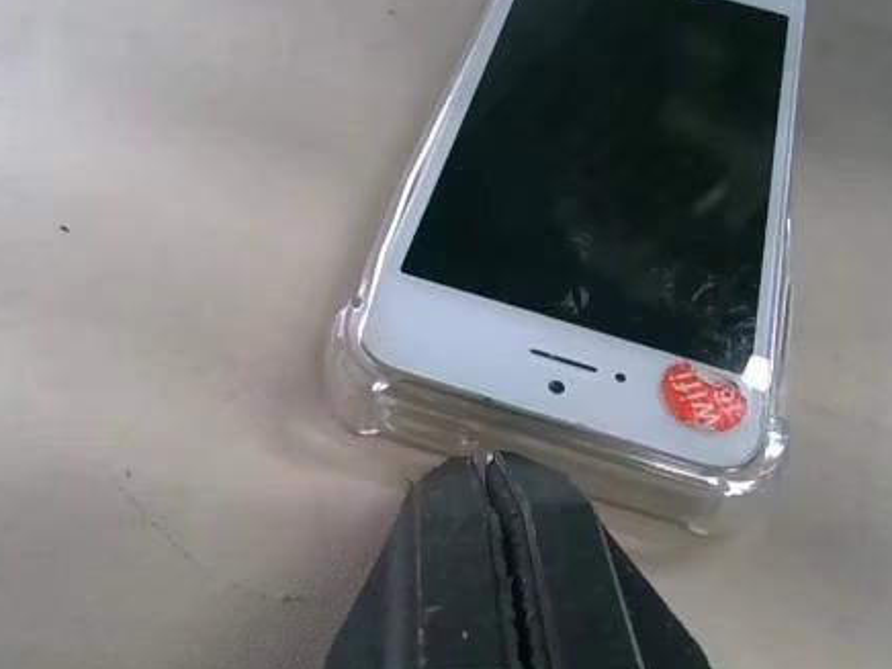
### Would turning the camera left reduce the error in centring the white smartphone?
no

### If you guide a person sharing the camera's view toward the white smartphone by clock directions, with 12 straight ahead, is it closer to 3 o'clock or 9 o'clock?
3 o'clock

